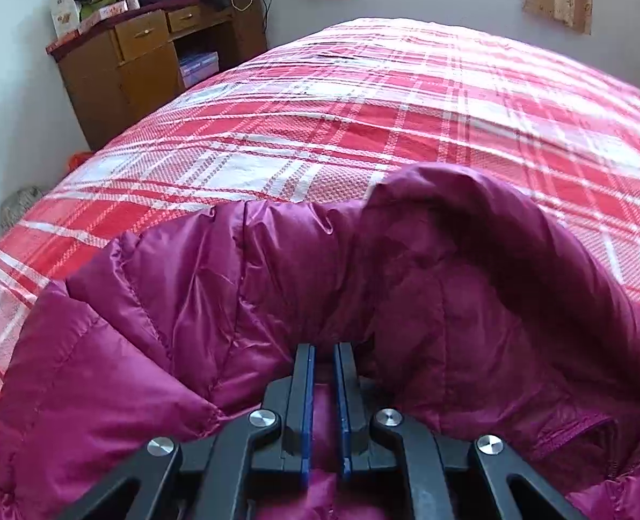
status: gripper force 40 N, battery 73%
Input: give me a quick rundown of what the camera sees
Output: A shiny purple puffer garment is bunched up on a bed with a red and white plaid cover, and the dark gripper jaws are right at it. A brown desk with drawers stands against the wall in the back left.
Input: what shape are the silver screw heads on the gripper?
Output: They're round.
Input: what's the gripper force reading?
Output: 40 N
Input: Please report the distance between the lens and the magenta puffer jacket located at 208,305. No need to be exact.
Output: 11 cm
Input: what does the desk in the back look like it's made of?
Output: It looks like wood.
